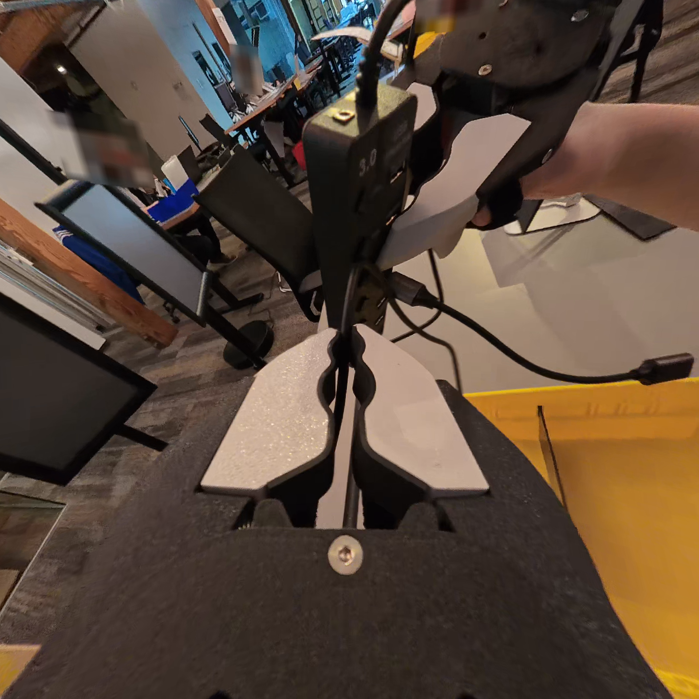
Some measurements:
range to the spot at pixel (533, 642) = 4.1 cm
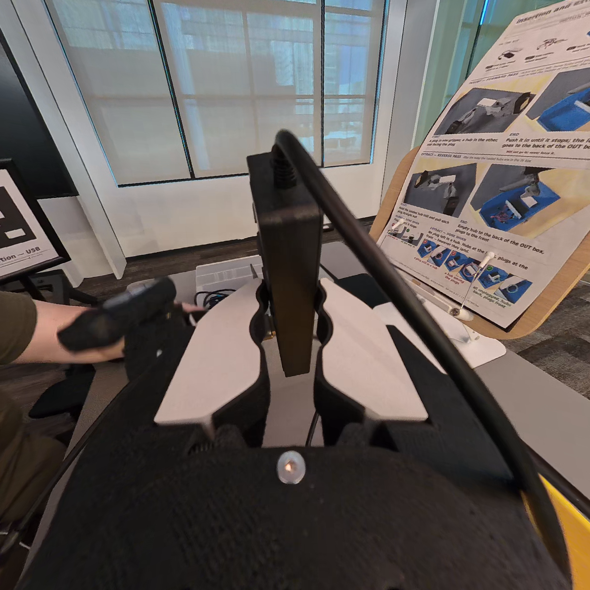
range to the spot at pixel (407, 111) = 282.5 cm
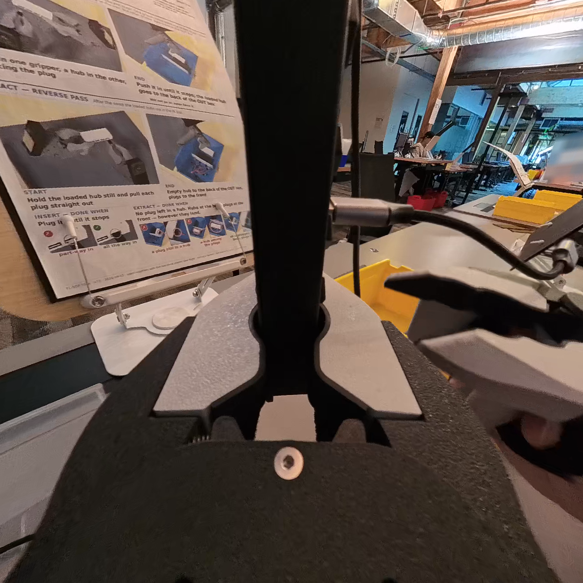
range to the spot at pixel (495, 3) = 377.6 cm
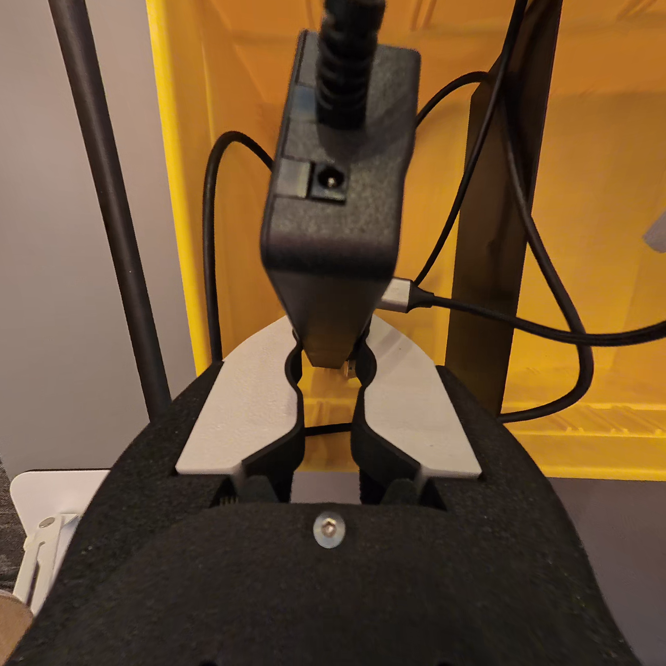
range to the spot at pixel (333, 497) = 26.4 cm
